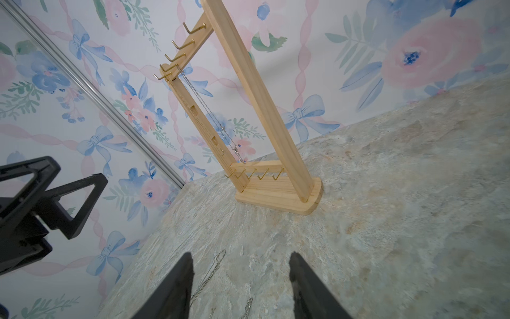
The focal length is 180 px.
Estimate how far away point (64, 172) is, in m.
0.629
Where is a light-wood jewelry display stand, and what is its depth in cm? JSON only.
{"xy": [298, 191], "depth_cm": 35.8}
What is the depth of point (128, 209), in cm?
76.0
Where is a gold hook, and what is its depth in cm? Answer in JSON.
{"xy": [202, 27], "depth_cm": 26.2}
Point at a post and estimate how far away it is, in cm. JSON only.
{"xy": [224, 27], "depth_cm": 24.6}
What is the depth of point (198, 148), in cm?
76.2
